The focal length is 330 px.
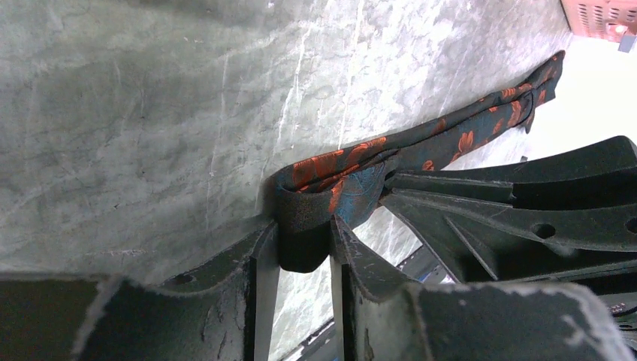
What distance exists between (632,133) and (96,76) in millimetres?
752

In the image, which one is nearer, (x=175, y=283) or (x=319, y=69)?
(x=175, y=283)

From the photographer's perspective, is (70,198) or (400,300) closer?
(400,300)

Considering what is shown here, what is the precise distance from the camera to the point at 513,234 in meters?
0.16

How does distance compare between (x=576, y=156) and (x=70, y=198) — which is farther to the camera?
(x=576, y=156)

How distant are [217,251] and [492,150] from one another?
387 mm

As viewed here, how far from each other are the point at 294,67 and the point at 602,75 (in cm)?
66.8

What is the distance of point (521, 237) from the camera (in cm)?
15.7

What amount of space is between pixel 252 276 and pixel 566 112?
28.34 inches

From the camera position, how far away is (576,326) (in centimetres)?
3.1

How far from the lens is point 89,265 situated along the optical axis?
97 millimetres

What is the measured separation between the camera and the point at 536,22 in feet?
1.12

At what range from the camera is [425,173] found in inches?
7.42

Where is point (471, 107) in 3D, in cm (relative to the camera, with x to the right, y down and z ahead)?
(13.3, -6.5, 27.9)

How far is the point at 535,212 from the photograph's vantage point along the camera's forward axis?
0.523 ft

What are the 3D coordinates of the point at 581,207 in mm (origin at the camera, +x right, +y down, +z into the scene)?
(138, 13, 168)

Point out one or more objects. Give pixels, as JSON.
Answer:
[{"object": "tie", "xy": [451, 135]}]

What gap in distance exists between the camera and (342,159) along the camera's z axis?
0.550 feet
